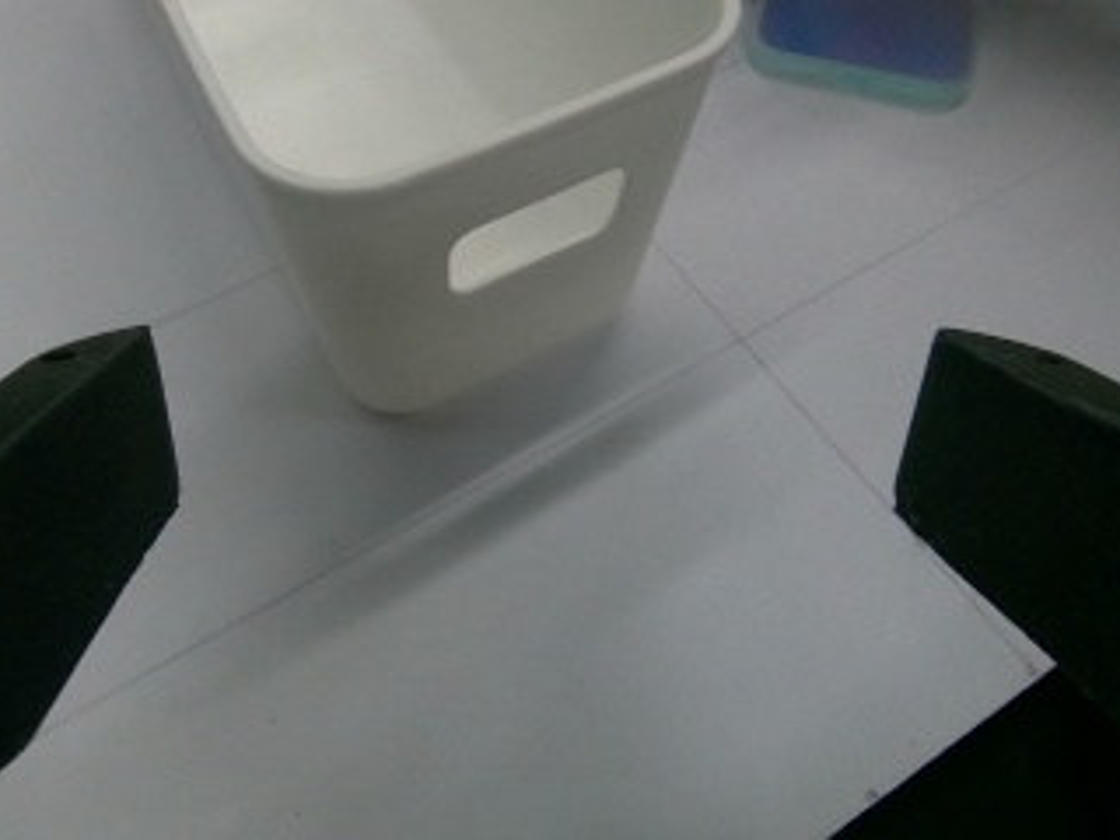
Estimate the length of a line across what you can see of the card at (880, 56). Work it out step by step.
True size ≈ 7.8 cm
Endpoints: (750, 56), (971, 56)
Size in the image = 971 - 750 = 221 px
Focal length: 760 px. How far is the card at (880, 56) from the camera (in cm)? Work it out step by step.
Distance from the camera = focal length * true size / size in the image = 760 * 7.8 / 221 = 26.8 cm
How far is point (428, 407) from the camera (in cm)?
21.0
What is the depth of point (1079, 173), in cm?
24.4
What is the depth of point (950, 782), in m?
0.166
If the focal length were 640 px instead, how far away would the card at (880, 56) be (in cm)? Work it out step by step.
Distance from the camera = focal length * true size / size in the image = 640 * 7.8 / 221 = 22.6 cm
